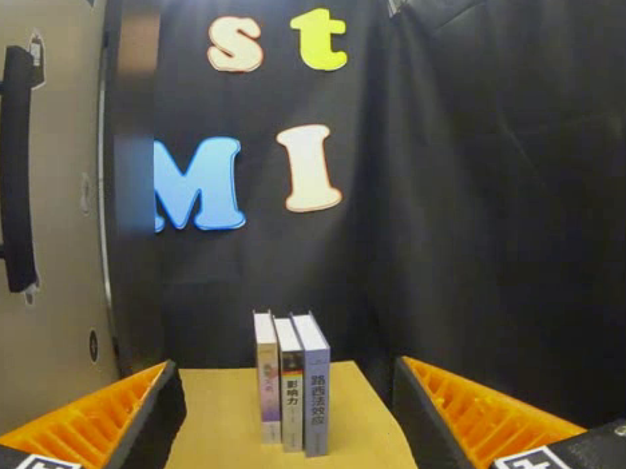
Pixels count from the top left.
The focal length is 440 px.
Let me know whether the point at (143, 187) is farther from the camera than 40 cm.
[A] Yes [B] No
[A]
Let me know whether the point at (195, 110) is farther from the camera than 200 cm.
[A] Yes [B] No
[B]
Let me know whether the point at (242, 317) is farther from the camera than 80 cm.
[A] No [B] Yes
[B]
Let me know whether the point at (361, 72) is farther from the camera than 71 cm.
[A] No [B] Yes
[B]
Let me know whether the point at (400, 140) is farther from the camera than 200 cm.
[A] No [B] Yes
[A]
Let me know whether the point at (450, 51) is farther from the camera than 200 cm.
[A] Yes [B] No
[B]
